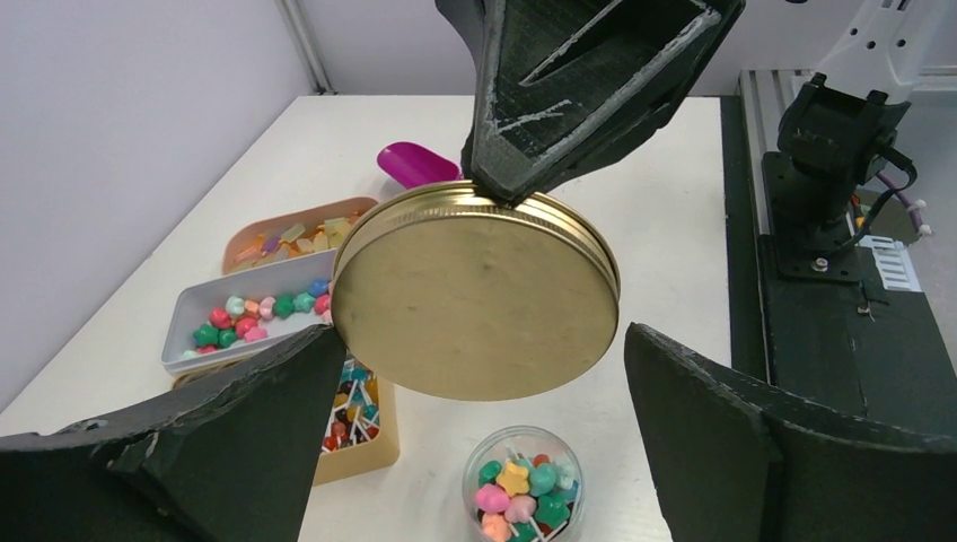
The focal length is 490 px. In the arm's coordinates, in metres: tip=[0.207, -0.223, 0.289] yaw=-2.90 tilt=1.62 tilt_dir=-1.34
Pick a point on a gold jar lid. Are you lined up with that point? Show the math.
Gold jar lid: at (476, 281)
Spot straight below the gripper: (486, 337)
Gap right in the picture ≈ 0.001 m
Gap up in the picture ≈ -0.002 m
Picture right, in the arm's axes = (cos(yaw), sin(yaw)) = (cos(-2.90), sin(-2.90)) = (-0.971, -0.239)
Picture up, in the arm's axes = (-sin(yaw), cos(yaw)) = (0.239, -0.971)
Move = gap right × picture right + gap up × picture up = 0.001 × (-0.971, -0.239) + (-0.002) × (0.239, -0.971) = (-0.001, 0.002) m
Goal = tip + move = (0.207, -0.223) + (-0.001, 0.002) = (0.206, -0.221) m
Distance to move = √((-0.001)² + 0.002²) = 0.002 m
Lined up (within 0.02 m)? 0.002 < 0.02, so yes
